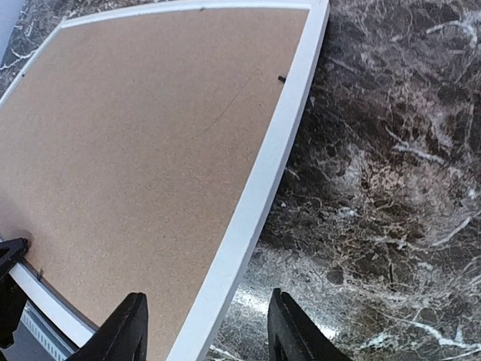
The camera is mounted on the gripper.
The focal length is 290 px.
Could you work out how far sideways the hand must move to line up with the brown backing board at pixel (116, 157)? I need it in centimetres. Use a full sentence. The left/right displacement of the brown backing board at pixel (116, 157) relative to the tool tip is 7.1 centimetres to the left.
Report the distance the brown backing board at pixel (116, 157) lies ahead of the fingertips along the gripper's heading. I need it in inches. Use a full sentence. The forward distance from the fingertips along the gripper's pointing direction to the brown backing board at pixel (116, 157) is 5.2 inches.
